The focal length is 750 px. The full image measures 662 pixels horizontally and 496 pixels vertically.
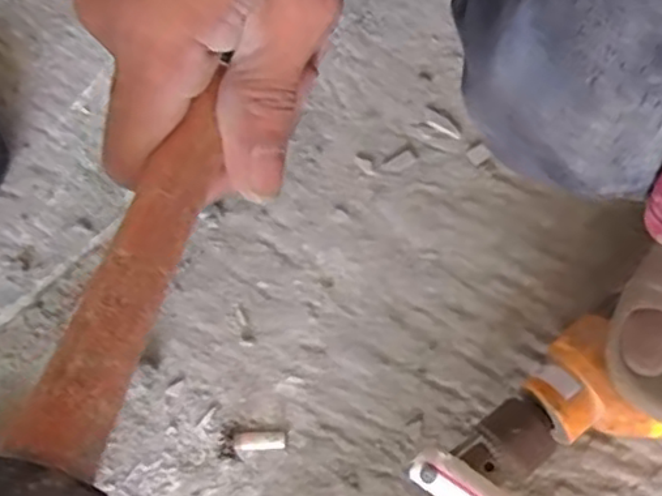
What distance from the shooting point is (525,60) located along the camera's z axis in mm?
292

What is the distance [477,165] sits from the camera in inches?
20.78

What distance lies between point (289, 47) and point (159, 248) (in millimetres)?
66

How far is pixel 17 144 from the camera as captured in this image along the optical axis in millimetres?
547

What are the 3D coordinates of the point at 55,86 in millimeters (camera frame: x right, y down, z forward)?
(-193, -114, 557)

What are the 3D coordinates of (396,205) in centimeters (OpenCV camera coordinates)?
(4.7, -2.9, 52.2)

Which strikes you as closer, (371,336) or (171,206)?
(171,206)

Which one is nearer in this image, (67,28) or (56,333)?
(56,333)

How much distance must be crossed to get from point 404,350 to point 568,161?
22.0cm

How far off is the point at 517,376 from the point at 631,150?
22.6cm

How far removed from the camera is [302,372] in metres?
0.490

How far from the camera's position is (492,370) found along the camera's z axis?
1.585ft

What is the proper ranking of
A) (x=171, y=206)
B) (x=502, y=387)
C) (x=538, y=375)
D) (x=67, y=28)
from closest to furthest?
(x=171, y=206) < (x=538, y=375) < (x=502, y=387) < (x=67, y=28)

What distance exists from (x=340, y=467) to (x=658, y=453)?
0.665 ft

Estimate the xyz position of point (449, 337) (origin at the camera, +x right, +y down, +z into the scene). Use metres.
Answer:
(0.080, 0.059, 0.491)

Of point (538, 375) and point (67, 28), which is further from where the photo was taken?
point (67, 28)

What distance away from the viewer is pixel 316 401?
48.4cm

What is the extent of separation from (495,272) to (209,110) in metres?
0.327

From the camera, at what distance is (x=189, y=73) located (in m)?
0.204

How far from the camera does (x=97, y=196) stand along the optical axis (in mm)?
530

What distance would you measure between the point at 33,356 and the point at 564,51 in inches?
14.80

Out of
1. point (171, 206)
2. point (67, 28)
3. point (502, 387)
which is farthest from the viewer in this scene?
point (67, 28)

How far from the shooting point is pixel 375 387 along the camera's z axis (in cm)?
48.4
